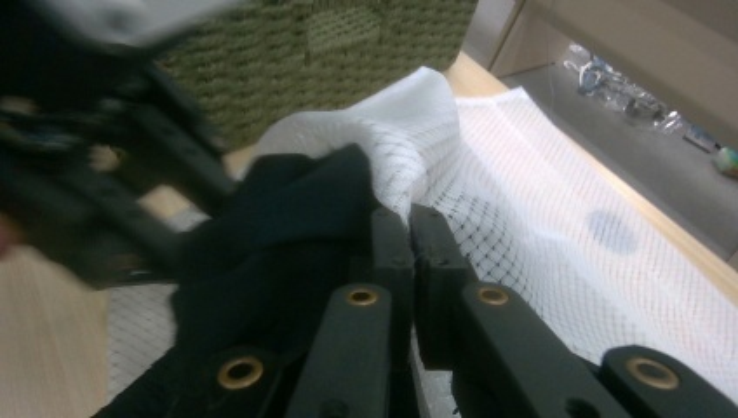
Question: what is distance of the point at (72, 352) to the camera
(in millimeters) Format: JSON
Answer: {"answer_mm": 205}

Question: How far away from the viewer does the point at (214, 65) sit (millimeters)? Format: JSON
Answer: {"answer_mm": 250}

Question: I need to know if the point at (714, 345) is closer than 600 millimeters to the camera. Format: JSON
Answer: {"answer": true}

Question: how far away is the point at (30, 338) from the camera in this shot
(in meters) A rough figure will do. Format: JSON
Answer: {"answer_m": 0.20}

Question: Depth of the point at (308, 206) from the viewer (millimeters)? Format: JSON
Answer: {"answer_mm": 128}

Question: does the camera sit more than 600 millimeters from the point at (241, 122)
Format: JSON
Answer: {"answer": false}

